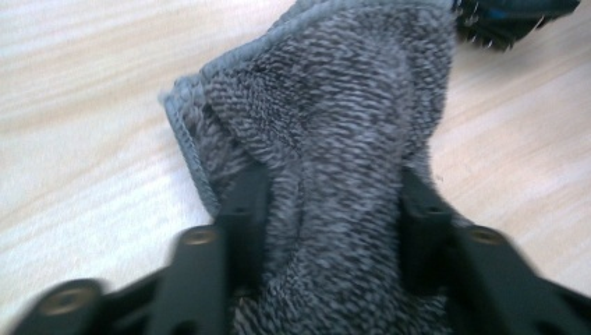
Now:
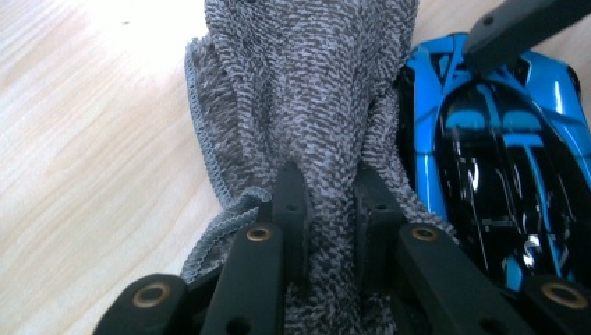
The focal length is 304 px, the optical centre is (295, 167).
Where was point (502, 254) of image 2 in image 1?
out of view
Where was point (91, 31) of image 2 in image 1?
out of view
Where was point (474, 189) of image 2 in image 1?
out of view
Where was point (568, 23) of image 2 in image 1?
moved
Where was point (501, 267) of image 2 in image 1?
out of view
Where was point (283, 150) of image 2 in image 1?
moved
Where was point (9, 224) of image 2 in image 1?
out of view
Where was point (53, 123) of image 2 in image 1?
out of view
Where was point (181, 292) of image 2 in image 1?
on the gripper
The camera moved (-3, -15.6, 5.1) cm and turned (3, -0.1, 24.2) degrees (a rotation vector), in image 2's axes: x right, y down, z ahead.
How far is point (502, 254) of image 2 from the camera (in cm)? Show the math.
In image 1: out of view, so can't triangulate
Depth by eye ≈ 8.6 cm
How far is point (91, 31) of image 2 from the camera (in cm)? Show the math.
In image 1: out of view, so can't triangulate
Depth by eye ≈ 16.4 cm
